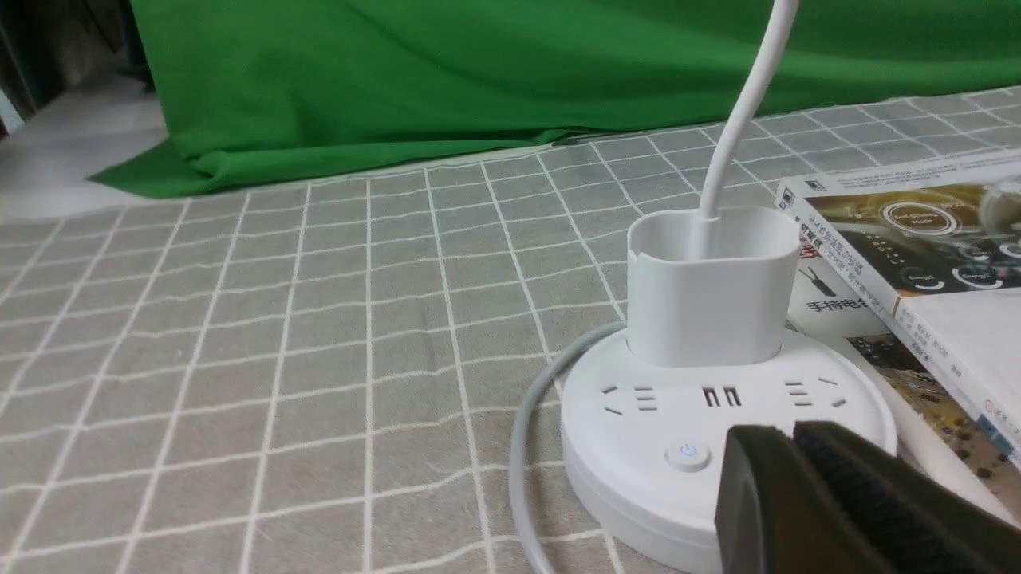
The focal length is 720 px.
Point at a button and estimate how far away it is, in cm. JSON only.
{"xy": [686, 451], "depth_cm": 27.0}
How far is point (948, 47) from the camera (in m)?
0.62
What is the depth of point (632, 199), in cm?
51.1
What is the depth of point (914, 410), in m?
0.31
